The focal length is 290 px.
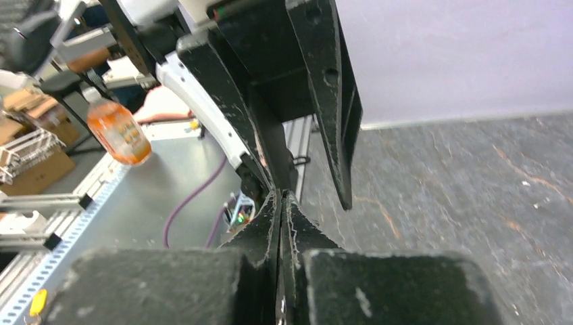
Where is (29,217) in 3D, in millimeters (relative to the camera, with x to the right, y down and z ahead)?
(-607, 129, 687)

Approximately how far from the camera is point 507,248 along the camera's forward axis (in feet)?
1.35

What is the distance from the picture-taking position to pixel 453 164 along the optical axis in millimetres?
543

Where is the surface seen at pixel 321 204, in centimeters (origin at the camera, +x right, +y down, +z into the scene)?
(6.7, 7.5, 54.2)

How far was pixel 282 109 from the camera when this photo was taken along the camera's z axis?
0.698 feet

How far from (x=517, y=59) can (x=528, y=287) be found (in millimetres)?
468

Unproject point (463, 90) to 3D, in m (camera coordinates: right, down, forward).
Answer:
(0.406, -0.166, 0.660)

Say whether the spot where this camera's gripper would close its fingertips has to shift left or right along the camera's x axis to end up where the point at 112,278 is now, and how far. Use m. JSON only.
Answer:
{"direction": "left", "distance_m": 0.017}

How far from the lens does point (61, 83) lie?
6.726 ft

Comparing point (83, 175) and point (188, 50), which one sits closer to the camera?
point (188, 50)

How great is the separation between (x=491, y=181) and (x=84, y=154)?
275.0 cm

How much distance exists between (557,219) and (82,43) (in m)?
0.88

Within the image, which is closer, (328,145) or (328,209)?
(328,145)

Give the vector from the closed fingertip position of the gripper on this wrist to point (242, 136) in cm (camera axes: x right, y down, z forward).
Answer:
(-2.4, -3.3, 2.8)

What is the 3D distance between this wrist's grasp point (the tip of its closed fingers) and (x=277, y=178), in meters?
0.03

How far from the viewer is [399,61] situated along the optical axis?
64.1cm

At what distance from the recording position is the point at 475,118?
2.048ft

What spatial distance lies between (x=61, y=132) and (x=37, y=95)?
1.242 ft

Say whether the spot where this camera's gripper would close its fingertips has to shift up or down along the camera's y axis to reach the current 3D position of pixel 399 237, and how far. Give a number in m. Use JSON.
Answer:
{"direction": "down", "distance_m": 0.100}

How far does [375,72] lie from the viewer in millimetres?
666

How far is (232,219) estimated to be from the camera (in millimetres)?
558

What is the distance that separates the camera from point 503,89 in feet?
2.12

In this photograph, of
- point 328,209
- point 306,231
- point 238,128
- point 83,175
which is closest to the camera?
point 306,231

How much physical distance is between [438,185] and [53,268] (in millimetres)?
739

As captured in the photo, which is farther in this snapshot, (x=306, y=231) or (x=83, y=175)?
(x=83, y=175)

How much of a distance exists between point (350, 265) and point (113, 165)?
0.87 m

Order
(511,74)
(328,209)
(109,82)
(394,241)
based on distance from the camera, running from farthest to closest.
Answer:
(109,82) > (511,74) > (328,209) > (394,241)
